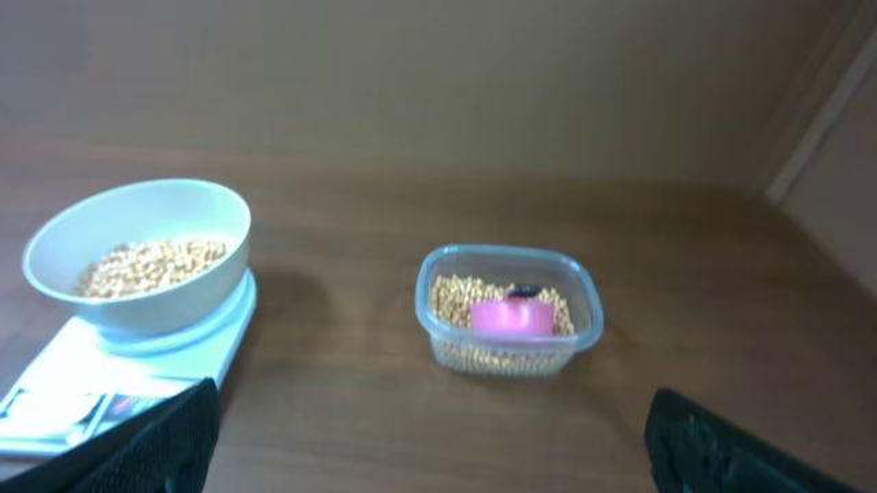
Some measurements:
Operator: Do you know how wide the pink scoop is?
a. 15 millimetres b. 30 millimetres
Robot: b
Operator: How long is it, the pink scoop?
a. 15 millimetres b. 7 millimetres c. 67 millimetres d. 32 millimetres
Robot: c
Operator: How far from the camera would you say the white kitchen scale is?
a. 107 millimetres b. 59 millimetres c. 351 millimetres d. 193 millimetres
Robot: c
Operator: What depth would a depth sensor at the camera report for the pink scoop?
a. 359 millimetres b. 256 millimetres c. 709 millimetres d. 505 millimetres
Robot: a
